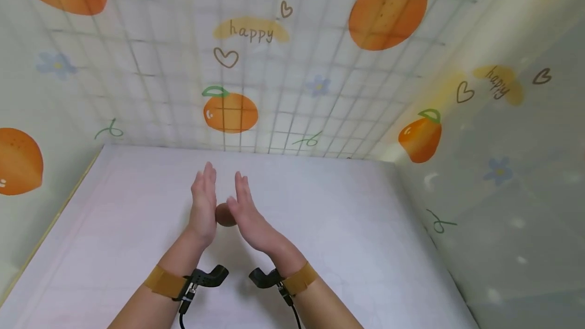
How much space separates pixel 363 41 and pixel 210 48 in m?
0.339

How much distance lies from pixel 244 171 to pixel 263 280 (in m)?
0.391

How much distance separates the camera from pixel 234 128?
0.717 m

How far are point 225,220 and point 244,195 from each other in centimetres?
6.5

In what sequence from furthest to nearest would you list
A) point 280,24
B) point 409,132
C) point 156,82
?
point 409,132
point 156,82
point 280,24

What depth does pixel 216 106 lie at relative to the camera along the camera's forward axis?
0.636 meters

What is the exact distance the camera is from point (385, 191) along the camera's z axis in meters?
0.810

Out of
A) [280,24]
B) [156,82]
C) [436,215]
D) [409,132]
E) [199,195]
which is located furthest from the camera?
[409,132]

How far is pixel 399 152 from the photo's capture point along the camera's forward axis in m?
0.835

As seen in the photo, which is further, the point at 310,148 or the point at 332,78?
the point at 310,148

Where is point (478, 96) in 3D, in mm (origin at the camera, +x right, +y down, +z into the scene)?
(432, -176, 572)

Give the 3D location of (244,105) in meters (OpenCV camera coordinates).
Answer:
(-0.136, -0.184, 0.647)

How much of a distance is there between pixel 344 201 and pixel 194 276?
48.4 cm

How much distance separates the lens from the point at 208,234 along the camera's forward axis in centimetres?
39.2

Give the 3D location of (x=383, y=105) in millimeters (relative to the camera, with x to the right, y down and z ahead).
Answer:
(256, -187, 678)

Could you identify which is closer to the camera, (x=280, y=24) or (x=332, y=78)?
(x=280, y=24)

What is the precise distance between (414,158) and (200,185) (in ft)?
2.205

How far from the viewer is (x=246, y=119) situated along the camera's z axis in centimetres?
69.1

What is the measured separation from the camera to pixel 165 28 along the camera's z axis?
46.8 centimetres

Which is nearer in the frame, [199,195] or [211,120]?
[199,195]

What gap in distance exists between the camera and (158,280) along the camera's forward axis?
334 millimetres

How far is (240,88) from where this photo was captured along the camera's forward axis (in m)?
0.597

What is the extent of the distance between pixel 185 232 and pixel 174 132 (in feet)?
1.507
